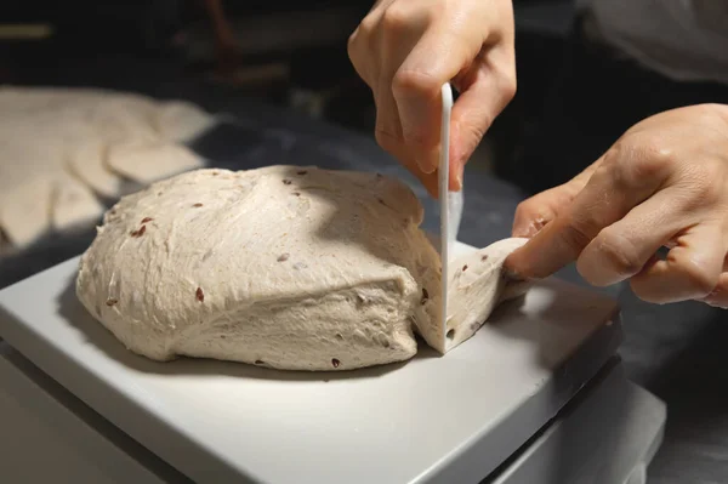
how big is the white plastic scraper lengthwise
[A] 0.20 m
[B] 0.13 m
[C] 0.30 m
B
